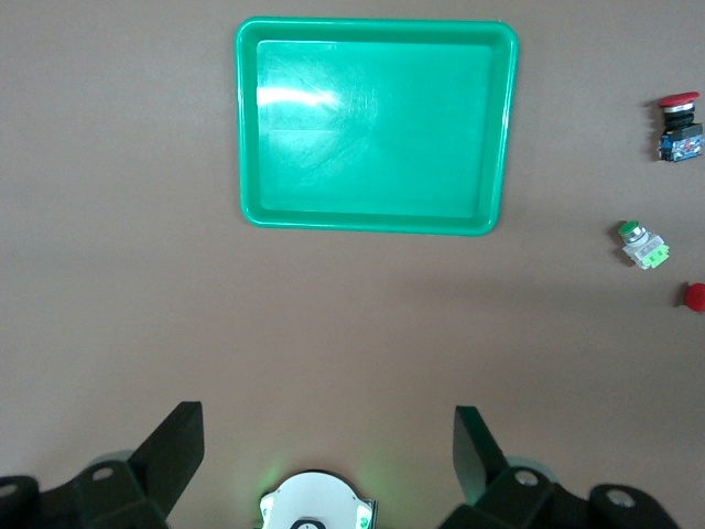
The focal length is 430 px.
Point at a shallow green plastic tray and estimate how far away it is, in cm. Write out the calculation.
Pixel: (372, 121)
Edge pixels: (238, 124), (507, 128)
Size in the image = √((507 − 238)² + (128 − 124)²) = 269 px
Physical size ≈ 33.4 cm
Depth = focal length × physical size ÷ size in the image = 430 × 33.4 ÷ 269 = 53.4 cm
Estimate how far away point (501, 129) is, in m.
0.52
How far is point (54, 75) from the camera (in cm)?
54.9
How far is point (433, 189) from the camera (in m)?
0.57
